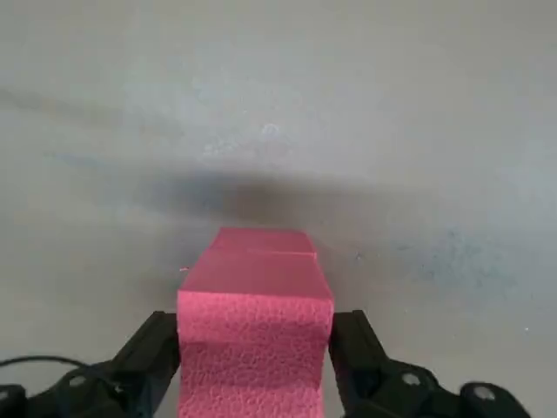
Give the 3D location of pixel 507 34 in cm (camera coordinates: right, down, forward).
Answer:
(15.9, -12.5, 23.4)

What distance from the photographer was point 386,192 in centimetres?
24.7

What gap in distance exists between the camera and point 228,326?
0.12 m

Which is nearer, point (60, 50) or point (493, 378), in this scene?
point (60, 50)

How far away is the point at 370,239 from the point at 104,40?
0.23m

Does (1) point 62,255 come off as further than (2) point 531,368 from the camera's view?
No

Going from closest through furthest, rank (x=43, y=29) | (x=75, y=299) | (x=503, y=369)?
(x=43, y=29), (x=75, y=299), (x=503, y=369)

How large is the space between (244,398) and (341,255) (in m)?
0.15

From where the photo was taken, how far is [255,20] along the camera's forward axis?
0.22 m

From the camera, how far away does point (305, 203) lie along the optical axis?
0.24 metres

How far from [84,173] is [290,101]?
0.15 metres

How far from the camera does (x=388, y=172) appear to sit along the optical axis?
24.5cm

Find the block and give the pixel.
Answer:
[255,286]

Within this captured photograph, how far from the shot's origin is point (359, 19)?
227mm

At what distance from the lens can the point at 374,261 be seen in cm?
25.5

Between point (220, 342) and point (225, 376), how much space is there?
0.53 inches

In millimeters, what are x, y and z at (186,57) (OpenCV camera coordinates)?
(-64, -105, 225)

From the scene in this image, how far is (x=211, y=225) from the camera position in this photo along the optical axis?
244 millimetres
